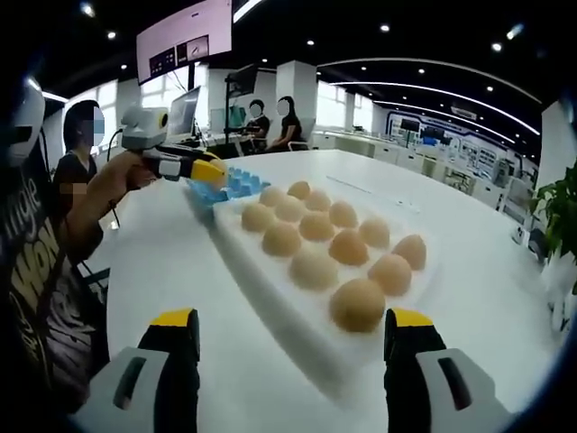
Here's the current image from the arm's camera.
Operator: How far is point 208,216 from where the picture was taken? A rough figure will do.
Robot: around 32 centimetres
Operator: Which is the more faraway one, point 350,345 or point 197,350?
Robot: point 350,345
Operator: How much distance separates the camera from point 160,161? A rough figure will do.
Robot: around 22 centimetres
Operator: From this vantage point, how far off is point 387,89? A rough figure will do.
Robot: around 447 centimetres
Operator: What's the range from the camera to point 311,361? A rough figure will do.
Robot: around 12 centimetres
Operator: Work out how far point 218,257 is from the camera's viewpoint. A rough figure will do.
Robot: around 23 centimetres
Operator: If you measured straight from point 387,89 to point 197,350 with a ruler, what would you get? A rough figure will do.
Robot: around 699 centimetres
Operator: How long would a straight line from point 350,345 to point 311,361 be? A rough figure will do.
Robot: around 4 centimetres
